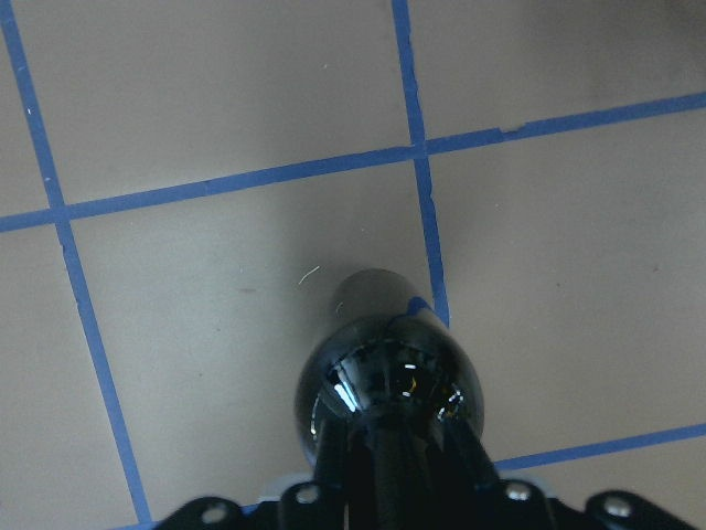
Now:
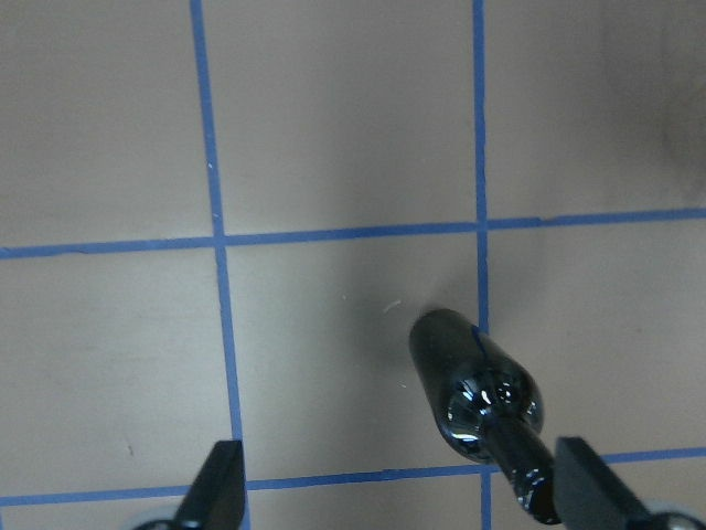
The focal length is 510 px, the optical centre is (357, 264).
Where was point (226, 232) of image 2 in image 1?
[67, 200]
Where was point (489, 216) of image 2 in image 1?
[428, 136]
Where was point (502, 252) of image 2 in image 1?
[453, 183]
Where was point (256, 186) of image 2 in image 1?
[97, 130]
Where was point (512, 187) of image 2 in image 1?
[456, 89]
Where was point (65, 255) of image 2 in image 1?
out of view
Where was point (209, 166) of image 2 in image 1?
[27, 112]
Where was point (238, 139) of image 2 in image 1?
[61, 67]
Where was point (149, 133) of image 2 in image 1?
out of view
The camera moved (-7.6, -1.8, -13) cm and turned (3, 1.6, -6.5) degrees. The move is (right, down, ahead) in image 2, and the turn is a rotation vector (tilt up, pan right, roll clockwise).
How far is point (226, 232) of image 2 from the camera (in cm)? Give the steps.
Match in image 1: (67, 200)
Lens distortion: small
Corrected for the turn = (67, 200) rotated by (-3, -1.6, 6.5) degrees = (58, 193)
Parallax in x = 58 - 226 = -168 px
Pixels from centre = 58 - 357 = -299 px
Depth = (focal length * move right - pixels from centre * move ahead) / parallax = (510 * (-7.6) - (-299) * (-13)) / (-168) = (-3876 - 3887) / (-168) = -7763 / (-168) = 46.2 cm
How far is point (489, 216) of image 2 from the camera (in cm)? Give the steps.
Match in image 1: (428, 136)
Lens distortion: small
Corrected for the turn = (428, 136) rotated by (-3, -1.6, 6.5) degrees = (425, 172)
Parallax in x = 425 - 489 = -64 px
Pixels from centre = 425 - 357 = 68 px
Depth = (focal length * move right - pixels from centre * move ahead) / parallax = (510 * (-7.6) - 68 * (-13)) / (-64) = (-3876 - (-884)) / (-64) = -2992 / (-64) = 46.8 cm
